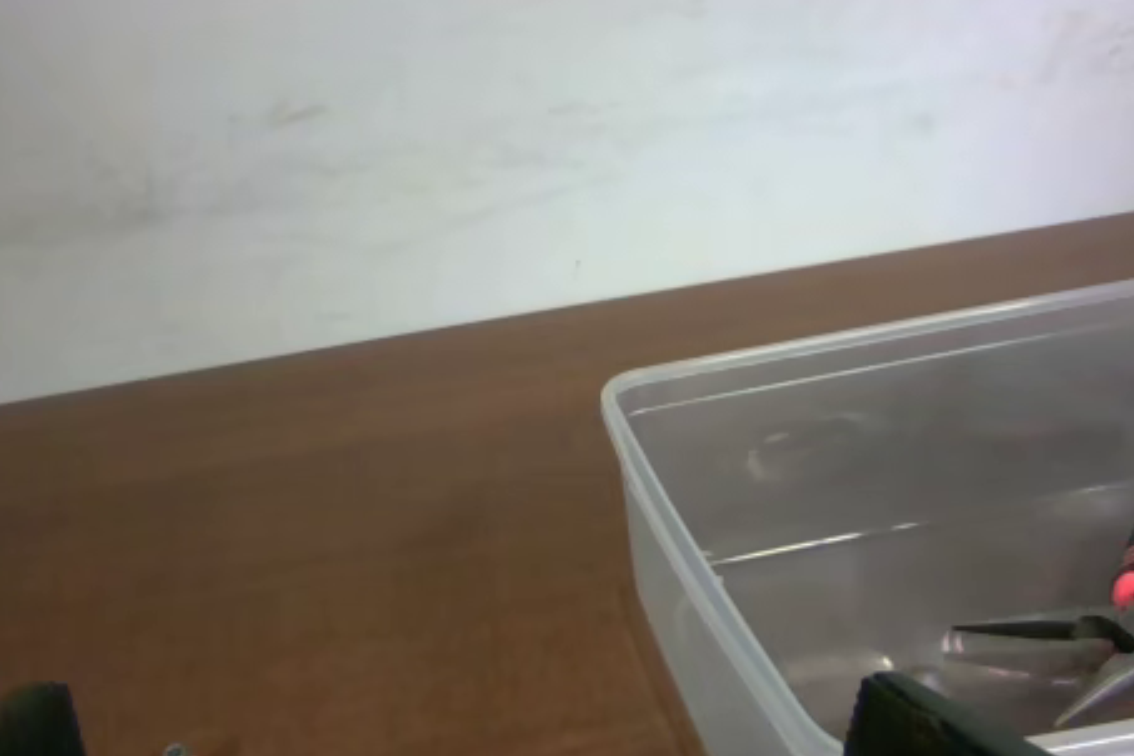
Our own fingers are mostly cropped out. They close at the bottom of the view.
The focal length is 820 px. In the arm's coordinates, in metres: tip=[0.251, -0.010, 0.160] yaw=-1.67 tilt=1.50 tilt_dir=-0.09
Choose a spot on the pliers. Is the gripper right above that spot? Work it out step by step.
Pliers: pixel (1127, 627)
Spot straight below the gripper: below the image
Error right in the image ≈ 0.213 m
Error up in the image ≈ 0.148 m
Image right, in the arm's axes = (cos(yaw), sin(yaw)) = (cos(-1.67), sin(-1.67)) = (-0.099, -0.995)
Image up, in the arm's axes = (-sin(yaw), cos(yaw)) = (0.995, -0.099)
Move = error right × image right + error up × image up = 0.213 × (-0.099, -0.995) + 0.148 × (0.995, -0.099) = (0.126, -0.227) m
New position = tip + move = (0.251, -0.010) + (0.126, -0.227) = (0.377, -0.237) m
Length of the move = √(0.126² + (-0.227)²) = 0.260 m
Lined up (within 0.02 m)? 0.260 ≥ 0.02, so no
